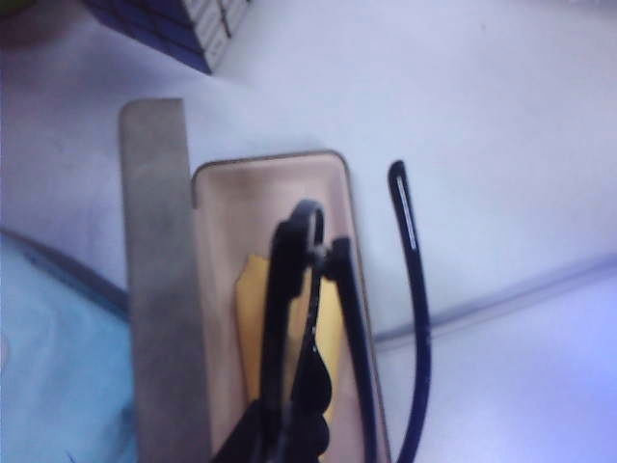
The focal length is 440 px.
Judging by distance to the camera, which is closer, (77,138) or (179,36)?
(179,36)

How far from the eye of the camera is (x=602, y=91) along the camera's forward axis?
0.667 feet

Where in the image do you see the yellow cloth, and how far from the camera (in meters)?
(253, 319), 0.178 meters

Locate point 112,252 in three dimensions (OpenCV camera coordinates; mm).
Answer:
(-88, 8, 190)

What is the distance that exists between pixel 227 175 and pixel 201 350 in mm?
97

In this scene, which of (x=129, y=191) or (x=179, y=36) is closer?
(x=129, y=191)

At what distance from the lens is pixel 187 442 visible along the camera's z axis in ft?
0.345

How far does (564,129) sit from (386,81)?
0.084 metres

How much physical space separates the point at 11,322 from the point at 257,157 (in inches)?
4.35

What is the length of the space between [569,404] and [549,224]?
0.078m

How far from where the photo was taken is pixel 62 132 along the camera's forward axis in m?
0.195

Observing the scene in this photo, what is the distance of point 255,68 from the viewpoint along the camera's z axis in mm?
199

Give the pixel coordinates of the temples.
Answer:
(416, 290)

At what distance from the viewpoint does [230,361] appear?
7.25 inches

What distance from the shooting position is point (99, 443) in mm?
152

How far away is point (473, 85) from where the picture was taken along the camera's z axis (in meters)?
0.201

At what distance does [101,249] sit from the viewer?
19.0 cm

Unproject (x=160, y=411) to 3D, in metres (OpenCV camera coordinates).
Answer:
(-0.037, 0.042, 0.104)

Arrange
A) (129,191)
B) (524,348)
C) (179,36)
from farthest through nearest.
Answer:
(524,348), (179,36), (129,191)
